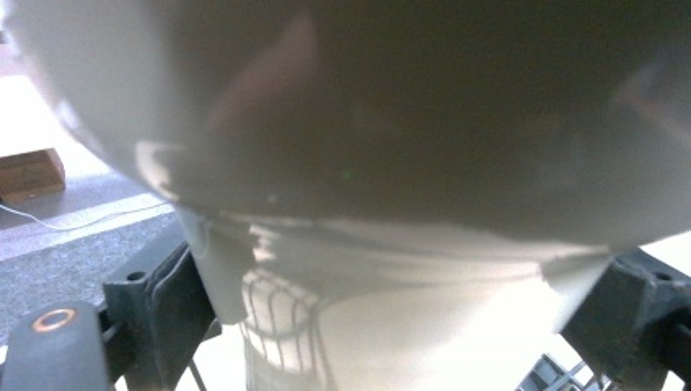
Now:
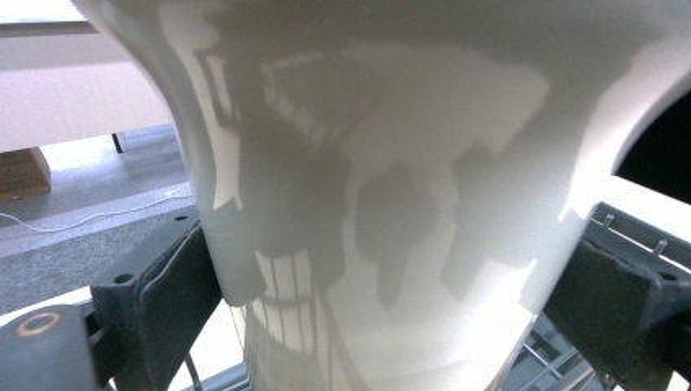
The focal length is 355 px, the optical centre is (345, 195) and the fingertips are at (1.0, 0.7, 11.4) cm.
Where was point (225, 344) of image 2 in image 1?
[231, 357]
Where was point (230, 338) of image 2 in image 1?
[237, 350]
